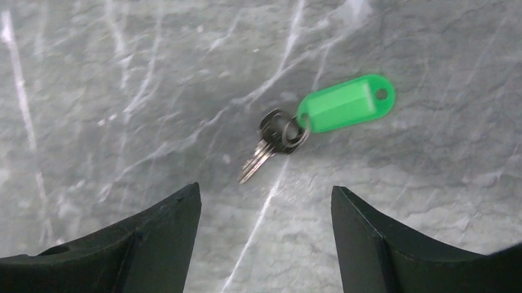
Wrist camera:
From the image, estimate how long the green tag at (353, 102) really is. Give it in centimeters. 4.9 centimeters
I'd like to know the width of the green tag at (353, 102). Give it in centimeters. 2.2 centimeters
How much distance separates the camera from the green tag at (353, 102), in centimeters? 16.2 centimeters
